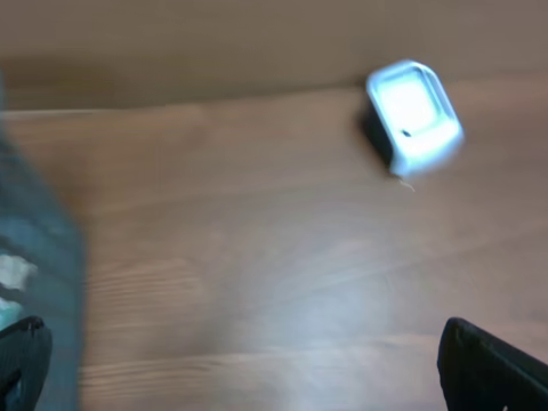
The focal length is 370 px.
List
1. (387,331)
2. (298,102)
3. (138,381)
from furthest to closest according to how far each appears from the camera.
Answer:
1. (298,102)
2. (387,331)
3. (138,381)

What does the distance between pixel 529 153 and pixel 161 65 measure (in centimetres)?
54.9

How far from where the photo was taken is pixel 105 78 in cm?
53.9

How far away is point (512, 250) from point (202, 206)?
41.0 centimetres

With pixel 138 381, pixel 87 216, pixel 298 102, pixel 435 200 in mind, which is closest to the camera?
pixel 138 381

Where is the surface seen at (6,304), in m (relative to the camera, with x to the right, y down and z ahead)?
(-0.195, 0.072, 0.251)

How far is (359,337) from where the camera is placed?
452mm

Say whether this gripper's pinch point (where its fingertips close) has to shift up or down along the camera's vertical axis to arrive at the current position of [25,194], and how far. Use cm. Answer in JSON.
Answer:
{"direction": "up", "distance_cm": 4.3}

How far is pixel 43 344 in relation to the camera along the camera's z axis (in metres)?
0.086

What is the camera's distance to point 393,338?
454 millimetres

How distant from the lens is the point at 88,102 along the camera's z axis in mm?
579

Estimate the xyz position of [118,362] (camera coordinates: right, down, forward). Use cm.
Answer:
(-18.6, 18.7, 42.4)

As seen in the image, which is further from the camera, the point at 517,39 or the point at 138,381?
the point at 517,39

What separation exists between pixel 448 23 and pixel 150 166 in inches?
17.97

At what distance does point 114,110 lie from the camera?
574 mm

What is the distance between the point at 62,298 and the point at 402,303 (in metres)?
0.389

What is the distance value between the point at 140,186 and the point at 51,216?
178 millimetres

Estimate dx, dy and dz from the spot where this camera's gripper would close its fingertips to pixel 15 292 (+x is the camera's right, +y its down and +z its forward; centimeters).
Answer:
(-18.8, 3.3, 17.1)

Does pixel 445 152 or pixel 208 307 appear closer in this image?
pixel 208 307

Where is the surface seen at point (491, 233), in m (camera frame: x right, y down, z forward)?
(0.285, 0.037, 0.514)

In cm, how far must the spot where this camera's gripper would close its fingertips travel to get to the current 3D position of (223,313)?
37.7

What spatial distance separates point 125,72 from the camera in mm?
534

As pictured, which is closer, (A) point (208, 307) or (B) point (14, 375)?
(B) point (14, 375)

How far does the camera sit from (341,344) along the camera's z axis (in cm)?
44.8

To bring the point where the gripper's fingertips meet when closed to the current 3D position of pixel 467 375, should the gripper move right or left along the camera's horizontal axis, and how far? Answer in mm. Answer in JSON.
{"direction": "right", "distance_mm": 52}

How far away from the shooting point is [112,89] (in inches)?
22.12

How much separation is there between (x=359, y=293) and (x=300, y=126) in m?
0.260
